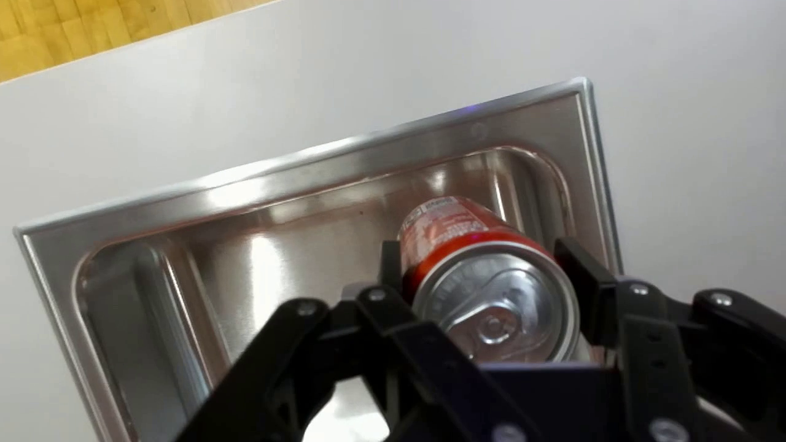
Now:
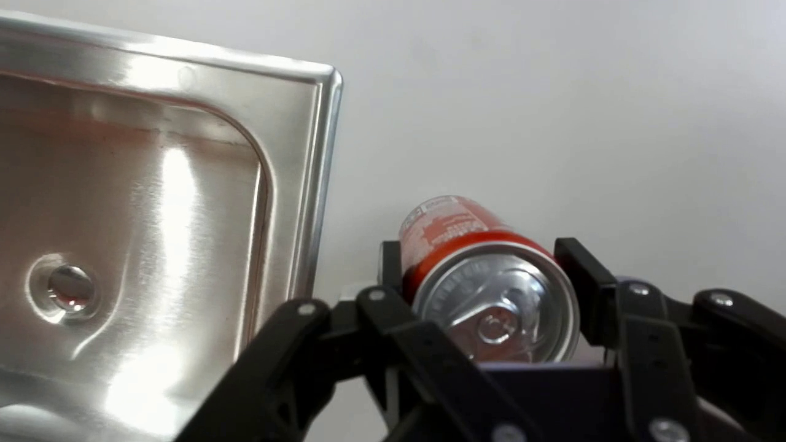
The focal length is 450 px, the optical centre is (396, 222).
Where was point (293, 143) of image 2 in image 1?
[575, 143]
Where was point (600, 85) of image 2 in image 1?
out of view
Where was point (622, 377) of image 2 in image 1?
on the gripper
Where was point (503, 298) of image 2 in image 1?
moved
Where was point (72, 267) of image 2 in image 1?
hidden
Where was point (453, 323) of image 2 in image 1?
moved
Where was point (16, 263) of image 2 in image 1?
hidden
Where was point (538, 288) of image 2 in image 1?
moved
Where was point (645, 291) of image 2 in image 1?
on the gripper
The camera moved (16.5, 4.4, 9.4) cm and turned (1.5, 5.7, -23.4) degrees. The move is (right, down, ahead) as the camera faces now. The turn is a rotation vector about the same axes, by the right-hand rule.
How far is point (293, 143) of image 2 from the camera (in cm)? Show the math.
Same point in image 1: (575, 143)
Lens distortion: small
Without the rotation = (575, 143) rotated by (-1.5, -5.7, 23.4) degrees = (539, 223)
Parallax in x = 539 − 293 = 246 px
Pixels from centre = 539 − 396 = 143 px
Depth = (focal length × move right − pixels from centre × move ahead) / parallax = (450 × 16.5 − 143 × 9.4) / 246 = (7425 − 1344.2) / 246 = 6080.8 / 246 = 24.7 cm
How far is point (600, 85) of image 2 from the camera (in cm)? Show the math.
Same point in image 1: out of view, so can't triangulate
Depth by eye ≈ 24.2 cm
